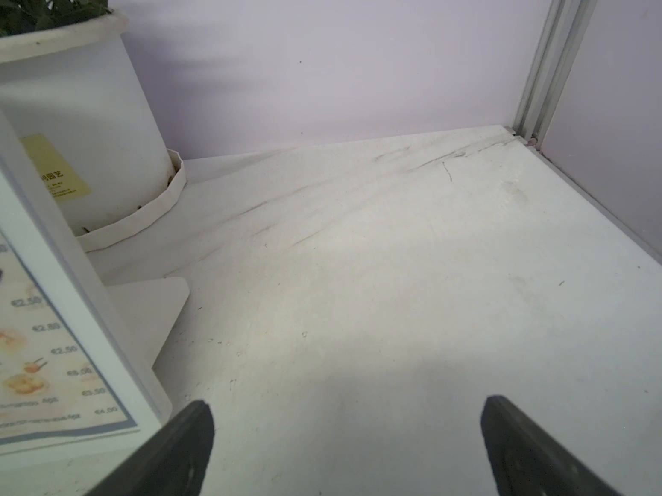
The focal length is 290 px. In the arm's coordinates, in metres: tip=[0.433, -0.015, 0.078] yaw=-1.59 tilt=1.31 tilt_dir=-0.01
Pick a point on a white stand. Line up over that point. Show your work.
White stand: at (150, 301)
Spot straight below the gripper: (351, 470)
Error right in the picture ≈ -0.146 m
Error up in the picture ≈ 0.095 m
Picture right, in the arm's axes = (cos(yaw), sin(yaw)) = (cos(-1.59), sin(-1.59)) = (-0.019, -1.000)
Picture up, in the arm's axes = (-sin(yaw), cos(yaw)) = (1.000, -0.019)
Move = error right × picture right + error up × picture up = -0.146 × (-0.019, -1.000) + 0.095 × (1.000, -0.019) = (0.098, 0.144) m
Target = tip + move = (0.433, -0.015) + (0.098, 0.144) = (0.531, 0.129) m
Distance to move = √(0.098² + 0.144²) = 0.174 m
Already lined up (within 0.02 m)? 0.174 ≥ 0.02, so no
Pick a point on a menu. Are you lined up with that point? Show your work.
Menu: at (22, 385)
Spot straight below the gripper: (351, 470)
Error right in the picture ≈ -0.142 m
Error up in the picture ≈ 0.018 m
Picture right, in the arm's axes = (cos(yaw), sin(yaw)) = (cos(-1.59), sin(-1.59)) = (-0.019, -1.000)
Picture up, in the arm's axes = (-sin(yaw), cos(yaw)) = (1.000, -0.019)
Move = error right × picture right + error up × picture up = -0.142 × (-0.019, -1.000) + 0.018 × (1.000, -0.019) = (0.021, 0.142) m
Target = tip + move = (0.433, -0.015) + (0.021, 0.142) = (0.454, 0.127) m
Distance to move = √(0.021² + 0.142²) = 0.144 m
Lined up (within 0.02 m)? 0.144 ≥ 0.02, so no
